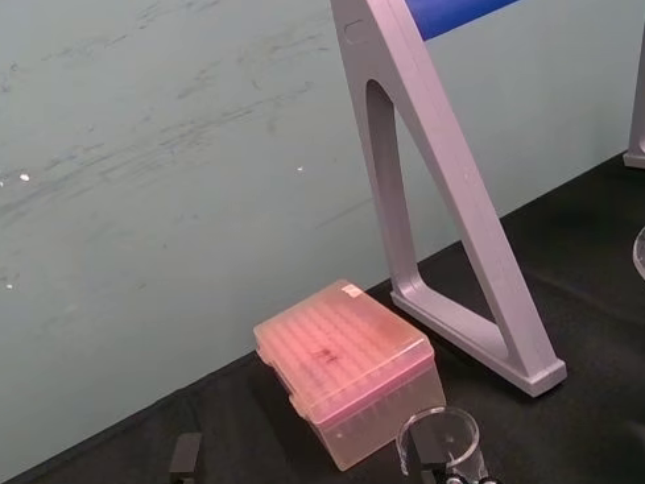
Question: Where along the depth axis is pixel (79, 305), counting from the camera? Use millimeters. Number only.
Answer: 641

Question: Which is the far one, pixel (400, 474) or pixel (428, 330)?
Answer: pixel (428, 330)

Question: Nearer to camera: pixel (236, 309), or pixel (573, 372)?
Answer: pixel (573, 372)

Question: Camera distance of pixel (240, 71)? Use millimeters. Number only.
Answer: 642

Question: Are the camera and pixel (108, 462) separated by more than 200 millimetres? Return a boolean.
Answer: true

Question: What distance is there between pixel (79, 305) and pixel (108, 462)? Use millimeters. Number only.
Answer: 331

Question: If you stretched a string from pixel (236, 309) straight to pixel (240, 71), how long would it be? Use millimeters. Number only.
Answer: 312

